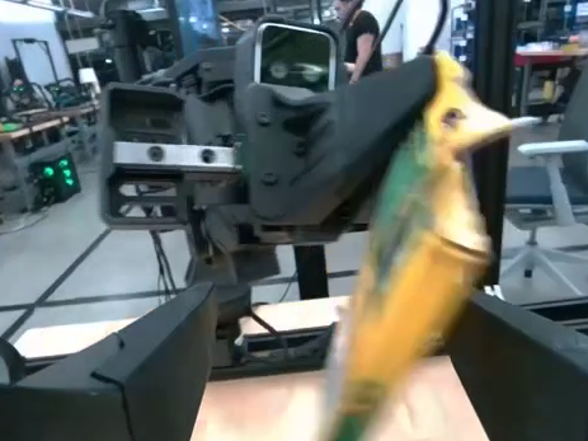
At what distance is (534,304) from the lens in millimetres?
627

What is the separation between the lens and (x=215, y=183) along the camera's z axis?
0.17 m

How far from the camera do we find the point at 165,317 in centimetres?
8.3

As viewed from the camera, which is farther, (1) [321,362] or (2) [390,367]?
(1) [321,362]

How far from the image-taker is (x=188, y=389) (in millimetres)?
84

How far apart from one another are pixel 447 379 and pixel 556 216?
5.101 feet

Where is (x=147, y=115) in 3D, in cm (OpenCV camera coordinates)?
(-6.1, -4.4, 17.0)

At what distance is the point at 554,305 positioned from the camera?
0.61 meters

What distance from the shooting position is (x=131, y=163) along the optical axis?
6.01 inches

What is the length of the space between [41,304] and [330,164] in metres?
2.85

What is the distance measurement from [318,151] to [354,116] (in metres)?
0.02

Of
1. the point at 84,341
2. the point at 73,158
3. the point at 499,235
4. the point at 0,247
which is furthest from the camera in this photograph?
the point at 73,158

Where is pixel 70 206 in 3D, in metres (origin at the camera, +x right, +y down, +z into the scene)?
(-2.336, -0.146, 4.262)

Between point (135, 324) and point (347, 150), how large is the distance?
86 mm

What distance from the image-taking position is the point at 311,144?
15.6 cm

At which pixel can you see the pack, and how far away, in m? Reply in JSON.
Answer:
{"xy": [408, 270], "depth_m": 0.087}

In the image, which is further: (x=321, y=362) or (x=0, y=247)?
(x=0, y=247)

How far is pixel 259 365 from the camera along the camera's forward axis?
0.57 metres
